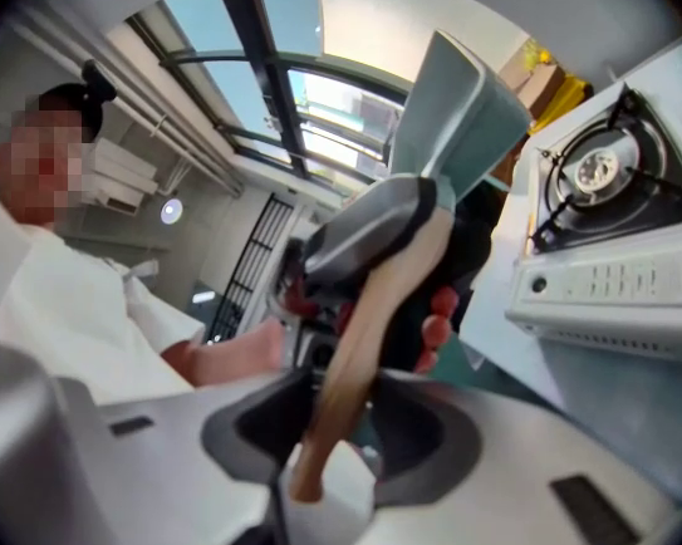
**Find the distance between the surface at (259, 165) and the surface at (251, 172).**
About 28.9 centimetres apart.

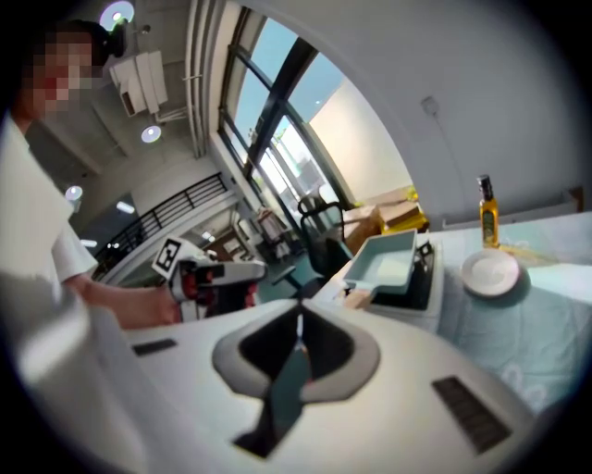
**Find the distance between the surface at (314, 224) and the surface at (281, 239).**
About 259.7 centimetres apart.

